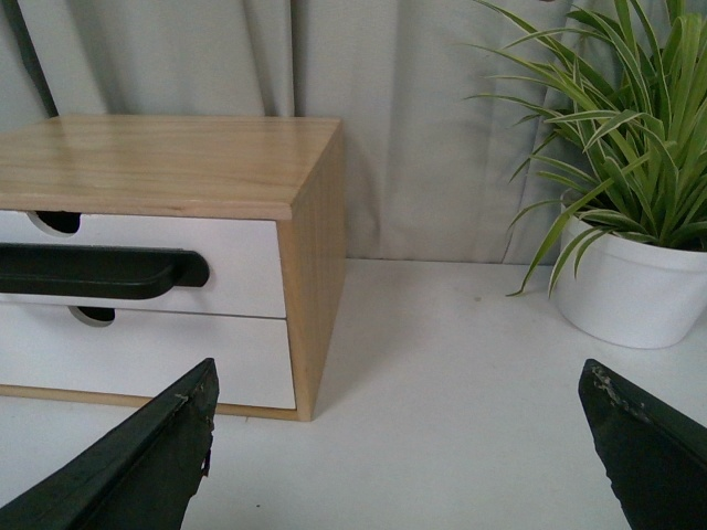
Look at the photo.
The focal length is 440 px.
Prompt: Who's closer to the camera, the drawer at (239,260) or point (484,335)?
Response: The drawer at (239,260).

Prompt: How far does the camera sit from point (119,389)?
Response: 398 mm.

Prompt: In this image, is point (539,51) over 900 mm away from the camera? (Y/N)
Response: N.

